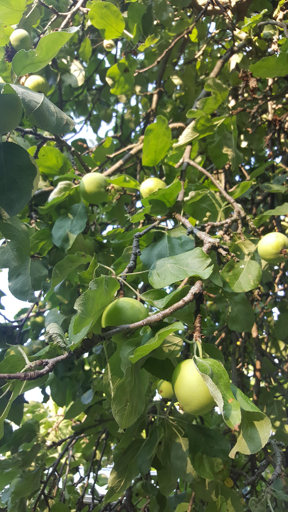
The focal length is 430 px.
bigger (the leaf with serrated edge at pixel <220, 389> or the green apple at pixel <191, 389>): The leaf with serrated edge
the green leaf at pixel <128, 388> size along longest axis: 8.9 centimetres
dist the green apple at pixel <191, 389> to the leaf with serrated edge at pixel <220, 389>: 3.9 centimetres
